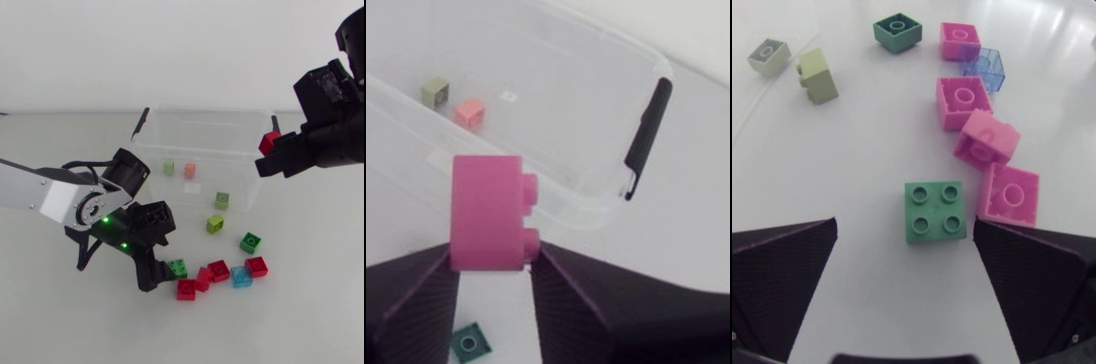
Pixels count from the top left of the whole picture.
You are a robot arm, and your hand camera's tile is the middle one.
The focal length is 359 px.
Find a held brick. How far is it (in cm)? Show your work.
Pixel: (491, 212)
Endpoints: (494, 154), (494, 269)
Size in pixels = 269 − 154 = 115 px
Real size ≈ 3.1 cm
Distance = focal length × real size ÷ size in pixels = 359 × 3.1 ÷ 115 = 9.7 cm
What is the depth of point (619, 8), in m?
0.584
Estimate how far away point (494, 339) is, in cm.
29.3
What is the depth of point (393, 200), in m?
0.365
